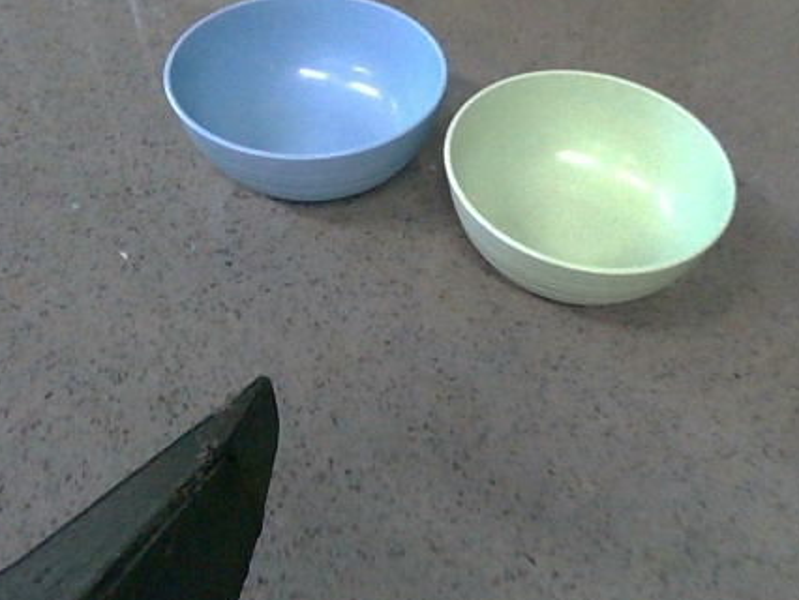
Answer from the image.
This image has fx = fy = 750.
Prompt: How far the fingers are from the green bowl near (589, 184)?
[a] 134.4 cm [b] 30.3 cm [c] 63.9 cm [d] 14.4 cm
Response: b

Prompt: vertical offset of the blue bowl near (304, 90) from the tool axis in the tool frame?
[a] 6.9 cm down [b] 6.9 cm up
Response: a

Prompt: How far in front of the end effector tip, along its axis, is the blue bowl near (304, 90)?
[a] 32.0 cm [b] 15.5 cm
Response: a

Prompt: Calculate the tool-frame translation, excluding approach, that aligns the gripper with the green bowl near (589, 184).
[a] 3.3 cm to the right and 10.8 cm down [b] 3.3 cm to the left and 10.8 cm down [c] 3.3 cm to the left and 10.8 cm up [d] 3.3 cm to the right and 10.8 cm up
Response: a

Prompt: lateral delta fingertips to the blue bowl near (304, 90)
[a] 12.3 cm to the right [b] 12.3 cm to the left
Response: b

